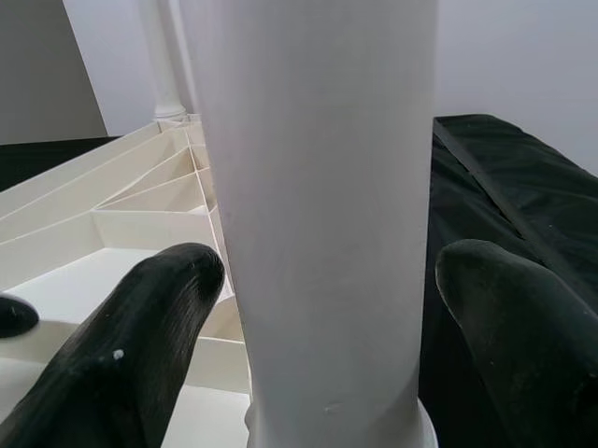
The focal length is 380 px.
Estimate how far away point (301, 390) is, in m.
0.08
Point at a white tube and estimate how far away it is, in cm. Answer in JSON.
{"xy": [314, 270], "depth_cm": 6.7}
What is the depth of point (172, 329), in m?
0.07
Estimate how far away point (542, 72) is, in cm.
46.8
